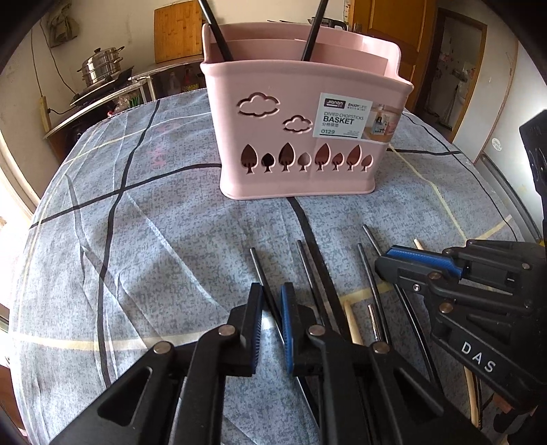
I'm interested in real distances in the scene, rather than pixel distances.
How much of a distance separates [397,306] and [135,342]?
0.568 ft

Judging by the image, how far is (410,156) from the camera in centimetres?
22.2

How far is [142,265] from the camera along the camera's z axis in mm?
130

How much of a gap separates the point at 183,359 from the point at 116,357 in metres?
0.078

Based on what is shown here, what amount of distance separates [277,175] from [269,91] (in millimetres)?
70

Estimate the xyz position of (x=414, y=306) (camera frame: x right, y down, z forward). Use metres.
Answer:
(0.102, 0.050, 0.117)

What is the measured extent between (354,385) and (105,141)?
16.71 inches

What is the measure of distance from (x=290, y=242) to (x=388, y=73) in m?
0.164

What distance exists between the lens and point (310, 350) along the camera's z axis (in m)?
0.071

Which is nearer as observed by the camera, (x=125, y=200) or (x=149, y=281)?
(x=149, y=281)

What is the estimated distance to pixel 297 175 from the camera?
163mm

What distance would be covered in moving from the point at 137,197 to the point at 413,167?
310mm

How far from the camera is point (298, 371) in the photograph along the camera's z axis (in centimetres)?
6.6

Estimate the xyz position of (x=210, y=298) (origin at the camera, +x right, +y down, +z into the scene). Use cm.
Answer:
(-3.7, 3.8, 12.1)

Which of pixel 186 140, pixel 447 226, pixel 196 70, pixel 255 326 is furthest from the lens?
pixel 196 70

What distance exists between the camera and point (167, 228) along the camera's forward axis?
0.488 feet

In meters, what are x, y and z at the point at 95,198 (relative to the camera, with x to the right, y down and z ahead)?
(-0.193, -0.041, 0.171)

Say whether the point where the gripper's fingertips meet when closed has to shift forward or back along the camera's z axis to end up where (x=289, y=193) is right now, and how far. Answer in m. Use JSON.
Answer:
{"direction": "forward", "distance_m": 0.042}

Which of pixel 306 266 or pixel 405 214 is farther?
pixel 405 214

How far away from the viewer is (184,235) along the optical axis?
0.146 metres

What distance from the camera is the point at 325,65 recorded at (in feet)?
0.289

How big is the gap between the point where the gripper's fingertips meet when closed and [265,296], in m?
0.008

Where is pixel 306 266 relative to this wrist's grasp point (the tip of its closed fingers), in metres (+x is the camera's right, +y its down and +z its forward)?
(0.024, -0.015, 0.005)

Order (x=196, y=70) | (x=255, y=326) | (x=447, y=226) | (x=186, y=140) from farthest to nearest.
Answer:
(x=196, y=70) > (x=186, y=140) > (x=447, y=226) > (x=255, y=326)

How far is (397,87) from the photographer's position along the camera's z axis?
95mm

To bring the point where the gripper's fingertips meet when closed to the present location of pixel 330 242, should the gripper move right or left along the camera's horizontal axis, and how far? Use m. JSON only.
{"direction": "right", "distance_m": 0.043}

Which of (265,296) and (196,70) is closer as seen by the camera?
(265,296)
